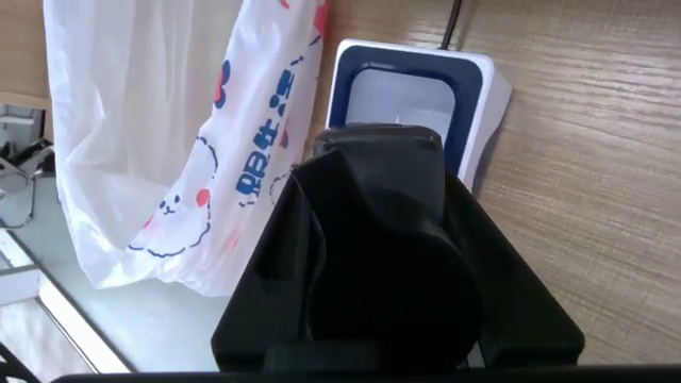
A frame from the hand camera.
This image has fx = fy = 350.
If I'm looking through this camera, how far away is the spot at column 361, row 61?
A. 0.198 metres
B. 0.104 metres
A
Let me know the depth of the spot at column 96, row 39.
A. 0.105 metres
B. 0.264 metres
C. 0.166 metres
B
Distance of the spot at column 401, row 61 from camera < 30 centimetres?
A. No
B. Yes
B
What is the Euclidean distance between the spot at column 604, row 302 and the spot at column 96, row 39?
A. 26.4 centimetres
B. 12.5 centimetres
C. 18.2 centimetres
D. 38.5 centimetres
D
